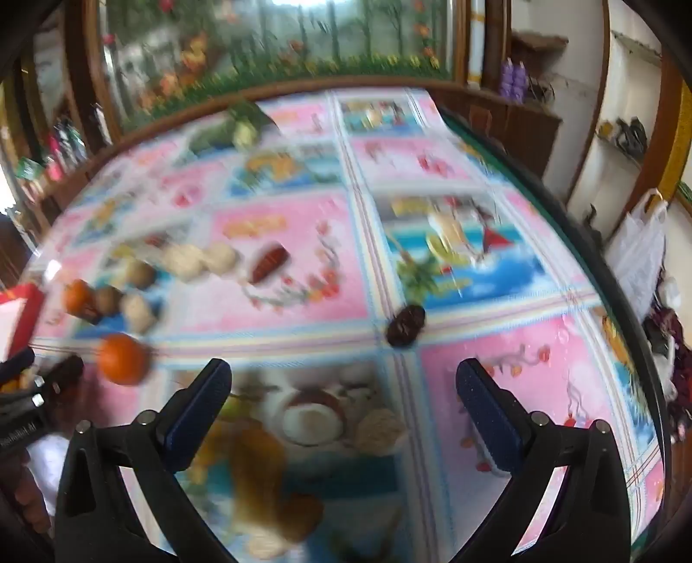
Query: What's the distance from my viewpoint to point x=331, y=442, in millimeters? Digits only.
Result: 109
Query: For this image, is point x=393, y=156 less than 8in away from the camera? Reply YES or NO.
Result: NO.
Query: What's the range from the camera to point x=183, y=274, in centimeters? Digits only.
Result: 16.8
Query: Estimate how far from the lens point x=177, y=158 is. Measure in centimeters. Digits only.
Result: 36.6
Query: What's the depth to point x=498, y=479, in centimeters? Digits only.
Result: 8.6
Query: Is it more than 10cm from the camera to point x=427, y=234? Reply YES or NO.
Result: YES.
